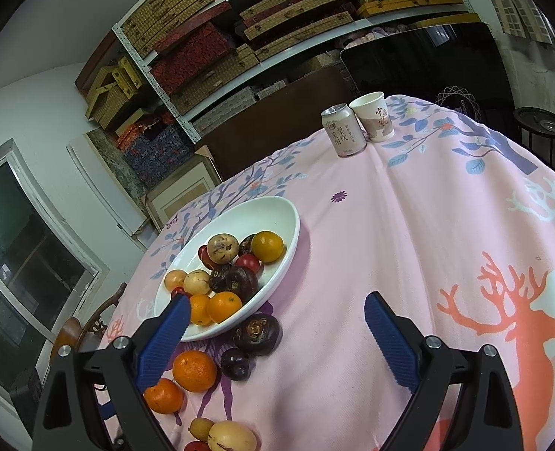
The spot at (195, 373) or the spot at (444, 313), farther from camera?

the spot at (195, 373)

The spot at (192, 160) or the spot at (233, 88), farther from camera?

the spot at (192, 160)

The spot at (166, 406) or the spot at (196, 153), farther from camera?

the spot at (196, 153)

